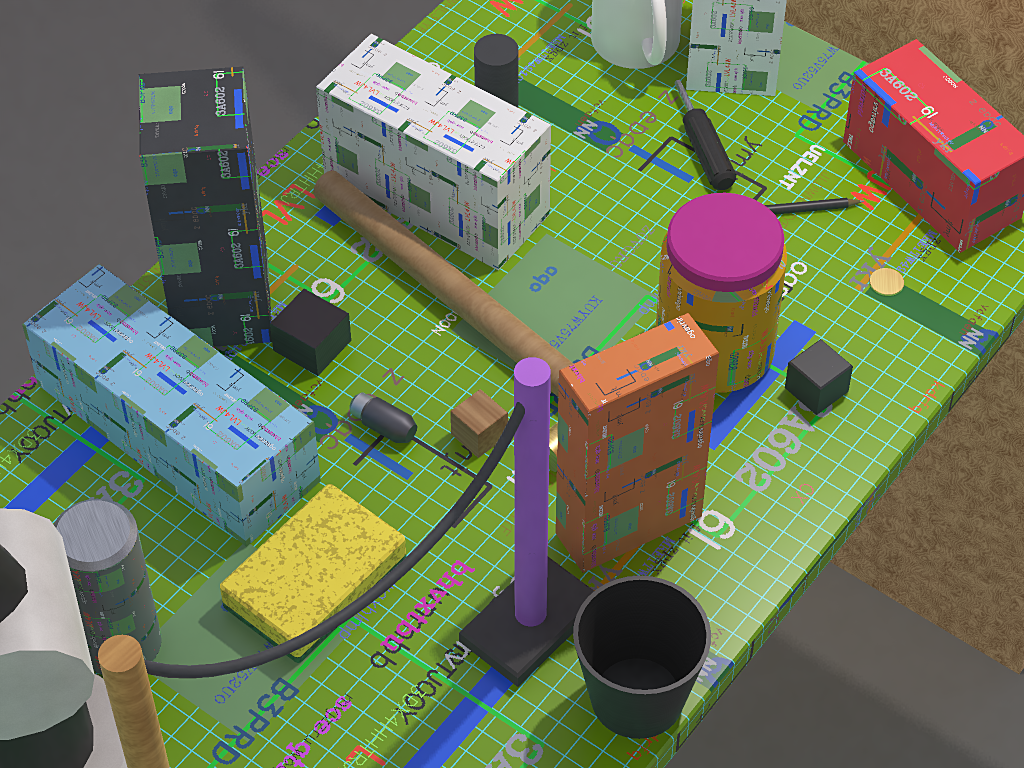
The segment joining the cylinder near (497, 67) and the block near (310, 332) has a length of 0.9 feet.
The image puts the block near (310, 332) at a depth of 5.6 feet.
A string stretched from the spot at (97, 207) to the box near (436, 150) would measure 4.4 feet.
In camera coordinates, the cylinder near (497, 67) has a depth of 6.0 feet.
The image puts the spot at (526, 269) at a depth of 5.8 feet.
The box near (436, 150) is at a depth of 5.6 feet.
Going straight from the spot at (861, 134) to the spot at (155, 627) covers 2.1 feet.
